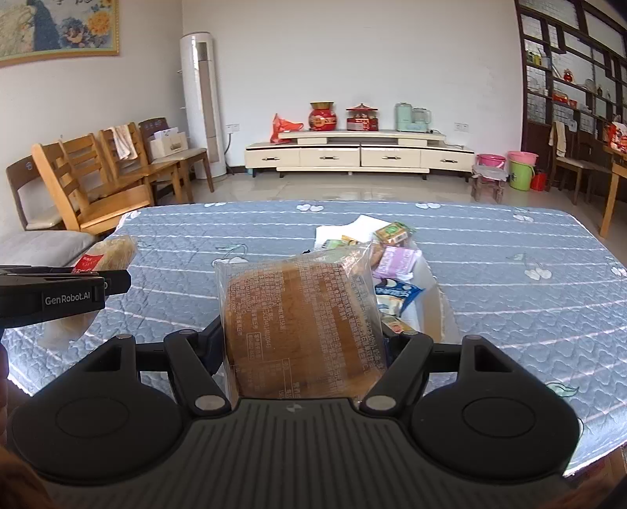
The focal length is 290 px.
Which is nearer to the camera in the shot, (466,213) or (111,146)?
(466,213)

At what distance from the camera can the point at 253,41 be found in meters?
2.47

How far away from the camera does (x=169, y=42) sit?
2.17 m

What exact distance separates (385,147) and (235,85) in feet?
5.55

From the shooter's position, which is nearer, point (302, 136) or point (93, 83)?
point (93, 83)

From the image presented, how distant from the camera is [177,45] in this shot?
7.583 feet

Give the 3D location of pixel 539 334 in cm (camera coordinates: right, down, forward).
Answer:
(32.9, 11.8, 28.3)

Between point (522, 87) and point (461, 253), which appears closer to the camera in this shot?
point (461, 253)

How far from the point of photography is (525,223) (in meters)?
0.57

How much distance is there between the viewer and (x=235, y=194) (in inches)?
97.48

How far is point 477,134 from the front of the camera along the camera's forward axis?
98.63 inches

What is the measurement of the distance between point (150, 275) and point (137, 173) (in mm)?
1755

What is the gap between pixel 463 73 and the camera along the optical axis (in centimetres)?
225.2

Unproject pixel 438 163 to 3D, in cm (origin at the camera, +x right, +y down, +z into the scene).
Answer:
(137.8, -84.5, 255.3)

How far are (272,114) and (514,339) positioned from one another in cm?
300.7

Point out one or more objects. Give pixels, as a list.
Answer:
- cake pack [396, 259]

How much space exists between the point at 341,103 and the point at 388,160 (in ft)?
2.46

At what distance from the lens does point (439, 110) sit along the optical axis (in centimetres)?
249.2
